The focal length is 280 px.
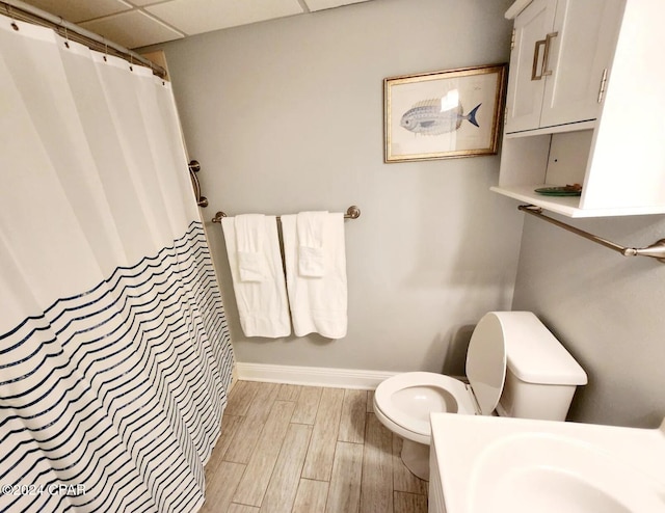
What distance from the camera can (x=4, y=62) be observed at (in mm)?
667

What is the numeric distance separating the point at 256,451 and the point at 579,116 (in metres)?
1.87

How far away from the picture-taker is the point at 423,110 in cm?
122

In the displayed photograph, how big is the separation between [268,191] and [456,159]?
945 mm

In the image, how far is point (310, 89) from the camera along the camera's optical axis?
4.23ft

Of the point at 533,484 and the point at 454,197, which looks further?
the point at 454,197

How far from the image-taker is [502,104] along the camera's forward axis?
45.8 inches

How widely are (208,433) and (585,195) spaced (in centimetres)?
169

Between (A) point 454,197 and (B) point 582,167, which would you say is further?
(A) point 454,197

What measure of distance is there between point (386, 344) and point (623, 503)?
1146 millimetres

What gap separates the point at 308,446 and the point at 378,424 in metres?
0.41

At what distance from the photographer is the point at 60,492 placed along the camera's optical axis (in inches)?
27.7

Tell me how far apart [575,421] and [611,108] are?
1.09m

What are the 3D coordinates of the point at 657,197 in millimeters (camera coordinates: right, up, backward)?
(756, 137, -644)

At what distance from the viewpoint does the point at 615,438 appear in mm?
666

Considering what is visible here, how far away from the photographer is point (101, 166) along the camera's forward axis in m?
0.93

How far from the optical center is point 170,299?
1.17 metres

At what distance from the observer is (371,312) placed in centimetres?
162

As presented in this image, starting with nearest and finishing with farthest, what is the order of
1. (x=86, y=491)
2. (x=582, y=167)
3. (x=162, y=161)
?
(x=86, y=491), (x=582, y=167), (x=162, y=161)

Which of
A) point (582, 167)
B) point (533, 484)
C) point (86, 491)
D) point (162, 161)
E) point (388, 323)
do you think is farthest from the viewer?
point (388, 323)

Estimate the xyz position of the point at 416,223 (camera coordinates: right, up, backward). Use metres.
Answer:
(0.43, 0.17, -1.41)

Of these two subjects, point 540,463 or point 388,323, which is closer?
point 540,463

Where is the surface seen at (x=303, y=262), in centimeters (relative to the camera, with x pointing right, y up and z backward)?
(-15, -3, -145)
